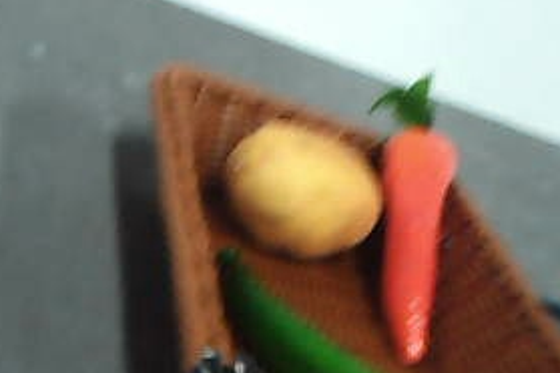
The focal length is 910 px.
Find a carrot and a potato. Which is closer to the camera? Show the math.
Carrot: pixel (418, 161), depth ≈ 49.0 cm
Potato: pixel (302, 189), depth ≈ 43.2 cm
Comparison: 43.2 < 49.0
Closer to the camera: potato
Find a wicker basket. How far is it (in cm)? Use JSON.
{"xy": [502, 371], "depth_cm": 41.5}
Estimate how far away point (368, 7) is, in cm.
79.6
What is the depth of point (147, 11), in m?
0.723
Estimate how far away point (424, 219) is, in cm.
47.0
